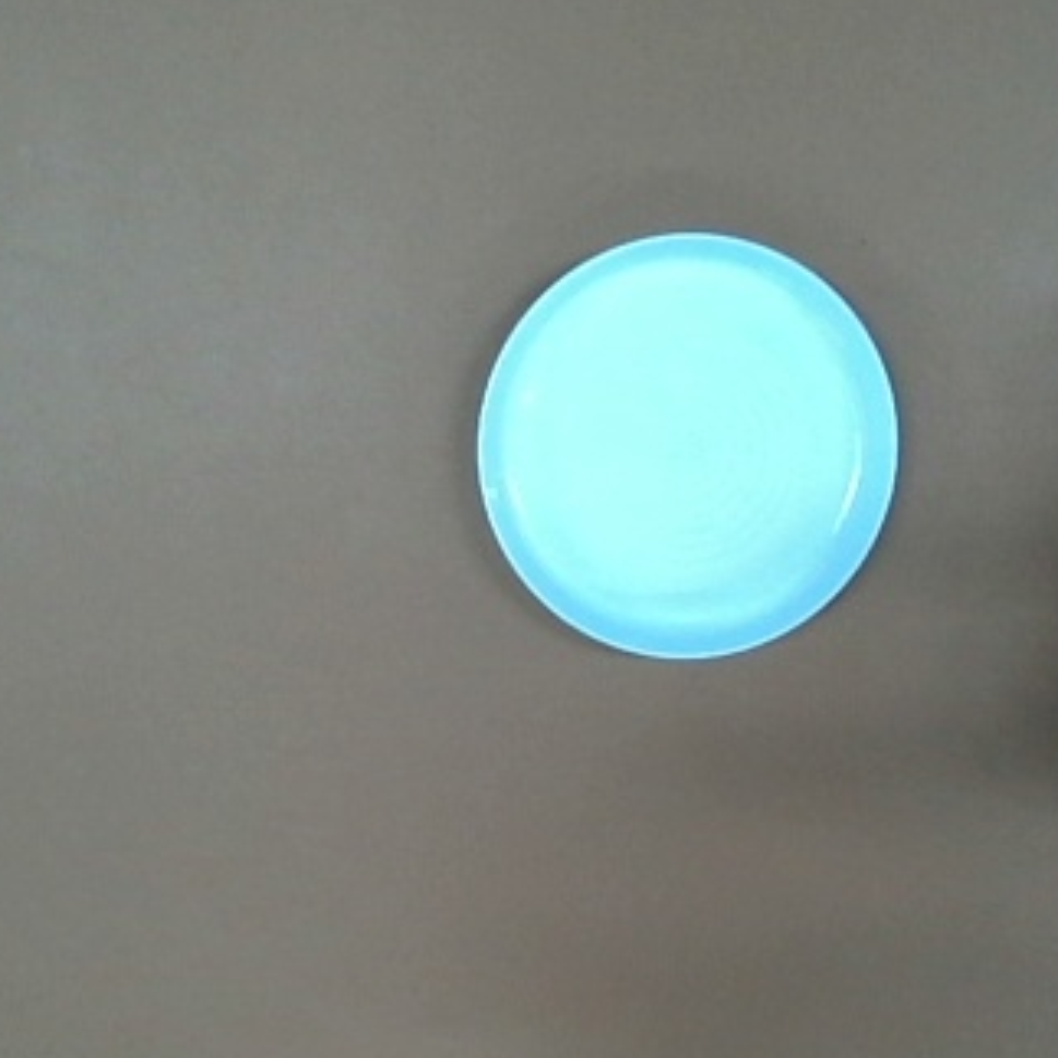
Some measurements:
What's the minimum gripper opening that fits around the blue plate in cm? about 18.6 cm
